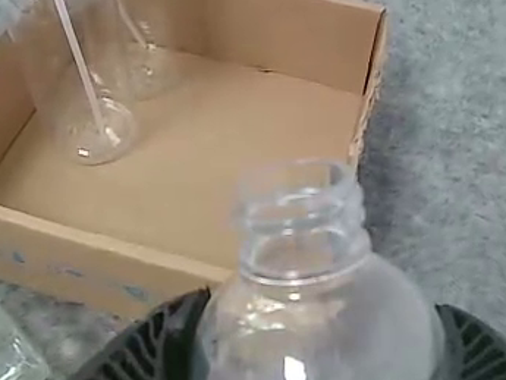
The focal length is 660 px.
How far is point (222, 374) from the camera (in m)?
0.11
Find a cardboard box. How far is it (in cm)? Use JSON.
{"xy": [279, 60], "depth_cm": 34.3}
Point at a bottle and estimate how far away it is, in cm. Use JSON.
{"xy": [319, 379], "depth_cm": 10.5}
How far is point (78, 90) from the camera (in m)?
0.28
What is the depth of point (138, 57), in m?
0.34
